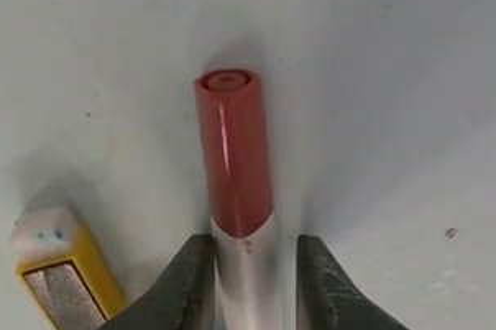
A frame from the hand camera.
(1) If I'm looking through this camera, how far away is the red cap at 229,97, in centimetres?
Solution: 12 centimetres from the camera.
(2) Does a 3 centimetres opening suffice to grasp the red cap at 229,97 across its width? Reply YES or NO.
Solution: YES
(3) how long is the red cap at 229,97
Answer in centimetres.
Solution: Roughly 3 centimetres.
